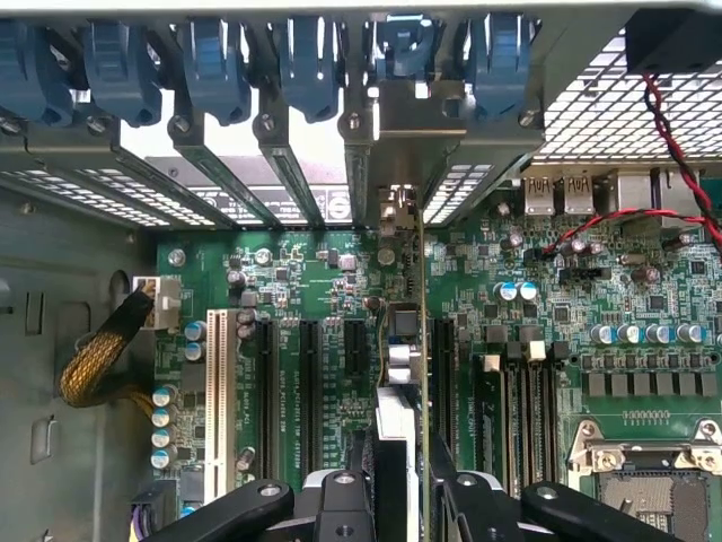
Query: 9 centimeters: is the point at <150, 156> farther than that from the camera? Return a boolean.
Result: true
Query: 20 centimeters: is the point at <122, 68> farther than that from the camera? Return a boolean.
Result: false
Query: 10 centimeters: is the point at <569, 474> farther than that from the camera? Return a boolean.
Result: true
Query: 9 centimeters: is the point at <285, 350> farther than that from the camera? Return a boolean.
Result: true
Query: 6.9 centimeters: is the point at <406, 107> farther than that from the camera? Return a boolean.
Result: true
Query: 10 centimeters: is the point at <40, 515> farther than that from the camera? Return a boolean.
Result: true
